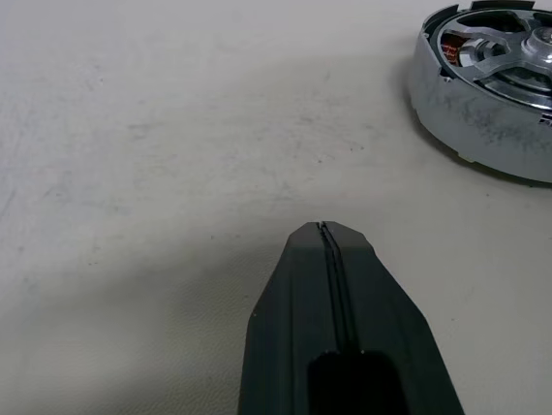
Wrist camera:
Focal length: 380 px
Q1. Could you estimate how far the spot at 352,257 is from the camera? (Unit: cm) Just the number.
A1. 7.5

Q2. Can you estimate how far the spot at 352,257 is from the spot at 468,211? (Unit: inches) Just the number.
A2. 2.6

